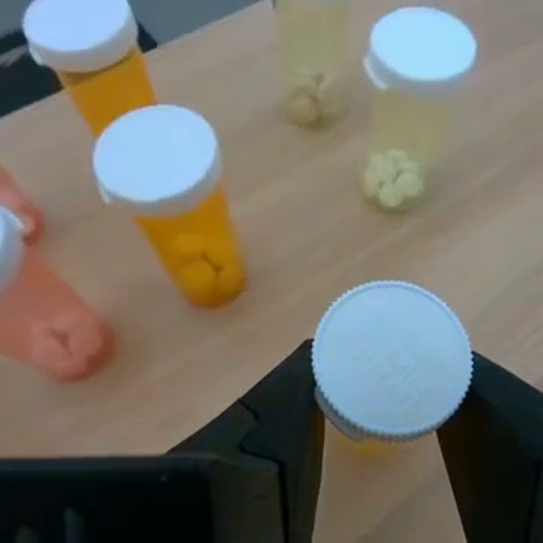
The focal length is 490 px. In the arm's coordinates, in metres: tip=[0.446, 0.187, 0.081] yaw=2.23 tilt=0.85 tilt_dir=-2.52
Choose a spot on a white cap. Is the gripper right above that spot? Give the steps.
White cap: at (391, 341)
Spot straight below the gripper: (375, 361)
Offset right in the picture ≈ -0.001 m
Offset up in the picture ≈ -0.007 m (as if seen from straight overhead; perspective puts the point's pixel above the landing spot)
Picture right, in the arm's axes = (cos(yaw), sin(yaw)) = (cos(2.23), sin(2.23)) = (-0.612, 0.790)
Picture up, in the arm's axes = (-sin(yaw), cos(yaw)) = (-0.790, -0.612)
Move = offset right × picture right + offset up × picture up = -0.001 × (-0.612, 0.790) + (-0.007) × (-0.790, -0.612) = (0.006, 0.003) m
Target = tip + move = (0.446, 0.187) + (0.006, 0.003) = (0.452, 0.190) m
Distance to move = √(0.006² + 0.003²) = 0.007 m
Lined up (within 0.02 m)? 0.007 < 0.02, so yes
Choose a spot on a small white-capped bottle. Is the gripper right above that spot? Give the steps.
Small white-capped bottle: at (320, 76)
Spot straight below the gripper: (375, 361)
Offset right in the picture ≈ -0.014 m
Offset up in the picture ≈ 0.104 m
Picture right, in the arm's axes = (cos(yaw), sin(yaw)) = (cos(2.23), sin(2.23)) = (-0.612, 0.790)
Picture up, in the arm's axes = (-sin(yaw), cos(yaw)) = (-0.790, -0.612)
Move = offset right × picture right + offset up × picture up = -0.014 × (-0.612, 0.790) + 0.104 × (-0.790, -0.612) = (-0.074, -0.075) m
Target = tip + move = (0.446, 0.187) + (-0.074, -0.075) = (0.372, 0.112) m
Distance to move = √((-0.074)² + (-0.075)²) = 0.105 m
Lined up (within 0.02 m)? 0.105 ≥ 0.02, so no
